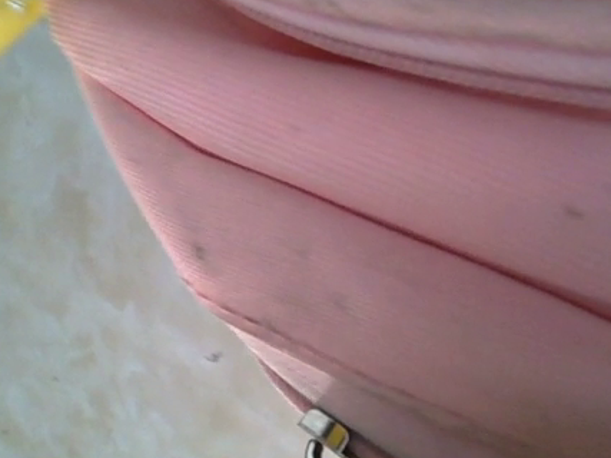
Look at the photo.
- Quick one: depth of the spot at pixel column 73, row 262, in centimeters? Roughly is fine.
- Roughly 24cm.
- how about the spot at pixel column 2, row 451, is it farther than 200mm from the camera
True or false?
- True.
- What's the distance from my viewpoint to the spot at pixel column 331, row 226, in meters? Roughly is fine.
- Roughly 0.08m.
